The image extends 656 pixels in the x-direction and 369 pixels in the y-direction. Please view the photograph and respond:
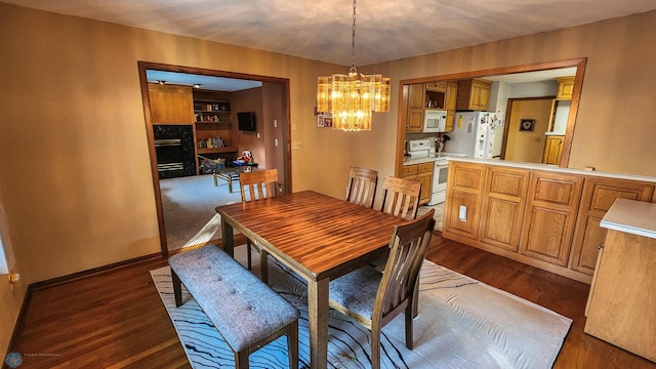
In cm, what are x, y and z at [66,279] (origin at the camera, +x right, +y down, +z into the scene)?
(-245, 89, 263)

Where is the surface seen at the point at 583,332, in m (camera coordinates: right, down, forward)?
(1.82, 1.06, 2.00)

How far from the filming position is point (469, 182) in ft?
10.9

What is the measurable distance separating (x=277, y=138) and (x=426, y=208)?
2926mm

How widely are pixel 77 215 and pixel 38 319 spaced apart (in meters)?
0.89

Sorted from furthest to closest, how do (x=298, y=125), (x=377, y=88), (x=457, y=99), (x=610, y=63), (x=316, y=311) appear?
1. (x=457, y=99)
2. (x=298, y=125)
3. (x=610, y=63)
4. (x=377, y=88)
5. (x=316, y=311)

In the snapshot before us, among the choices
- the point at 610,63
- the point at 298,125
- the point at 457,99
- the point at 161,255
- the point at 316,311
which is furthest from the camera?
the point at 457,99

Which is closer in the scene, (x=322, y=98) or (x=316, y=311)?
(x=316, y=311)

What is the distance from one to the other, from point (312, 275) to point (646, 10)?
129 inches

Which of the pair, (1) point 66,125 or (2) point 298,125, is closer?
(1) point 66,125

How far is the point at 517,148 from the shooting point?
20.7 feet

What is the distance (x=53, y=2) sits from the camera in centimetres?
212

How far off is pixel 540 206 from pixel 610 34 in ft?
5.21

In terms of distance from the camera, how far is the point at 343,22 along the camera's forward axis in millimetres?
2479

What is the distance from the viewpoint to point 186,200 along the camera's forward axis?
5.18 m

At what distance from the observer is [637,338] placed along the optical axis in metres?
1.82

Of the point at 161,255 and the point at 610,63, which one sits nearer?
the point at 610,63

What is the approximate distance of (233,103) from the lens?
8.59 metres

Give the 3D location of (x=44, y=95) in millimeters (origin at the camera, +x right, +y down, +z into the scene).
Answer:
(-2370, -742, 2348)

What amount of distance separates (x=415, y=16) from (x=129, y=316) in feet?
10.9

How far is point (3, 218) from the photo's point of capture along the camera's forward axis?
5.94ft

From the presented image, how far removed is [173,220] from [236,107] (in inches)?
207

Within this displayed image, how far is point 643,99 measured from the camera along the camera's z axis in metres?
2.31
